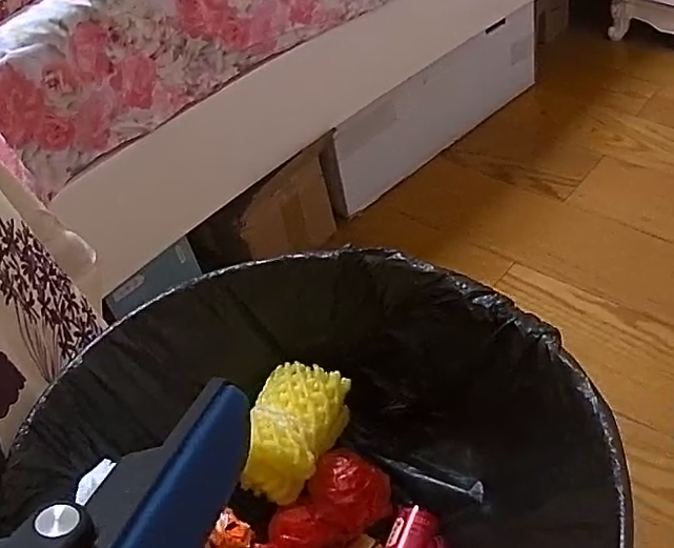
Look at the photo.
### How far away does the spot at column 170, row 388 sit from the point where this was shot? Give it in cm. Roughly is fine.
About 33 centimeters.

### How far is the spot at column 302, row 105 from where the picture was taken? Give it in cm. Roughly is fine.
The depth is 96 centimeters.

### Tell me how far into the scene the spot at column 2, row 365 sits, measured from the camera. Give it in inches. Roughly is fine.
12 inches, roughly.

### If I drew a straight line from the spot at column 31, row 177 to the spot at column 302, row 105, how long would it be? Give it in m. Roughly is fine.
It comes to 0.43 meters.

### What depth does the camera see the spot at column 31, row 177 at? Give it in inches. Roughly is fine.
Approximately 27 inches.

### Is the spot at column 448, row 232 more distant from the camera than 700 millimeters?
Yes.

